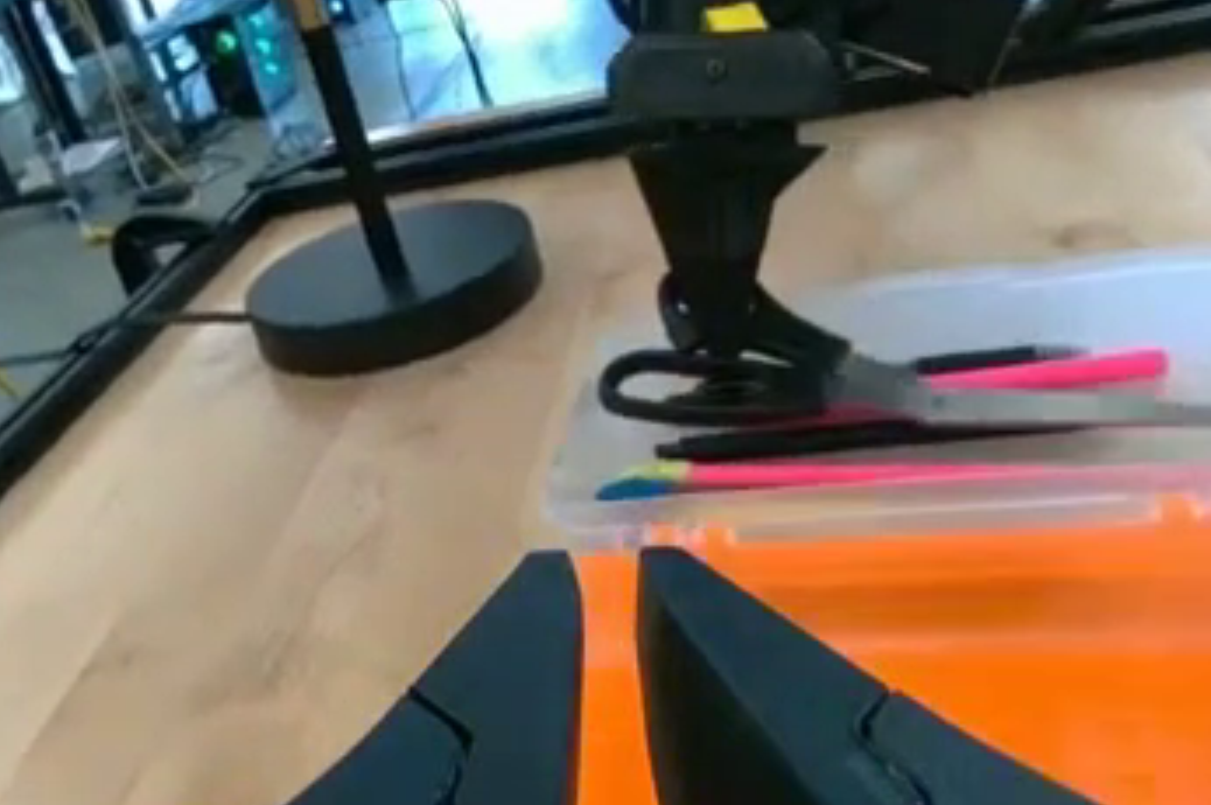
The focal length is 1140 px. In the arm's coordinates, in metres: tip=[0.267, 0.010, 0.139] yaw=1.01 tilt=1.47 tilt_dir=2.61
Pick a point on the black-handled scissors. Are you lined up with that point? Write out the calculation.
Black-handled scissors: at (901, 400)
Going straight down, the gripper lands: below the picture
Gap right in the picture ≈ 0.096 m
Gap up in the picture ≈ 0.240 m
Picture right, in the arm's axes = (cos(yaw), sin(yaw)) = (cos(1.01), sin(1.01)) = (0.532, 0.847)
Picture up, in the arm's axes = (-sin(yaw), cos(yaw)) = (-0.847, 0.532)
Move = gap right × picture right + gap up × picture up = 0.096 × (0.532, 0.847) + 0.240 × (-0.847, 0.532) = (-0.152, 0.209) m
Goal = tip + move = (0.267, 0.010) + (-0.152, 0.209) = (0.115, 0.219) m
Length of the move = √((-0.152)² + 0.209²) = 0.258 m
Lined up (within 0.02 m)? 0.258 ≥ 0.02, so no
